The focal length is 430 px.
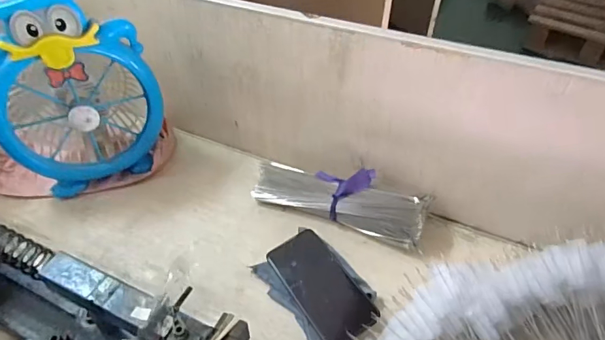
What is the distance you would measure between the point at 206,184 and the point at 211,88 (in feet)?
0.53

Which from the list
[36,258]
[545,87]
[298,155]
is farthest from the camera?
[298,155]

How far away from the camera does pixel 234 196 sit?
70.2cm

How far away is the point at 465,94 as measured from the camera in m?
0.54

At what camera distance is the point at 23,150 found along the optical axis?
63.0 centimetres

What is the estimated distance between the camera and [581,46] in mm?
2279

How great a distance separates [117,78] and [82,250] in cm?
30.3

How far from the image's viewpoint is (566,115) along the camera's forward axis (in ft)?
1.65

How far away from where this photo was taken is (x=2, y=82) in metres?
0.57

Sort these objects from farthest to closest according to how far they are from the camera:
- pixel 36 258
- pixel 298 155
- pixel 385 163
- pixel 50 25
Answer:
pixel 298 155 → pixel 385 163 → pixel 50 25 → pixel 36 258

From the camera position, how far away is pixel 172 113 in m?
0.79

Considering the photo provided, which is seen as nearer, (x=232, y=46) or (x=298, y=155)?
(x=232, y=46)

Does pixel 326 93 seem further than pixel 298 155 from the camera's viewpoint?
No

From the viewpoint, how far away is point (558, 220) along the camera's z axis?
0.57 metres

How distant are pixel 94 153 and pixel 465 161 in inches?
23.33

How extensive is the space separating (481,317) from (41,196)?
672mm

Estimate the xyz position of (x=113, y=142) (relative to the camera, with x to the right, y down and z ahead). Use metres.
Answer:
(-0.330, -0.047, 0.757)

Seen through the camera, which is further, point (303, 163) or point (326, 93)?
point (303, 163)

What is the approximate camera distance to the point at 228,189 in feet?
2.34

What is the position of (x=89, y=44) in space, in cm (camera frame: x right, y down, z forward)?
(-28.3, -16.7, 57.7)

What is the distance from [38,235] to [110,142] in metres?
0.20

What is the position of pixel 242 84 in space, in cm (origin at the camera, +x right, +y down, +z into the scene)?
(-9.5, -13.6, 69.1)

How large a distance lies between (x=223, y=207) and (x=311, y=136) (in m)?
0.18
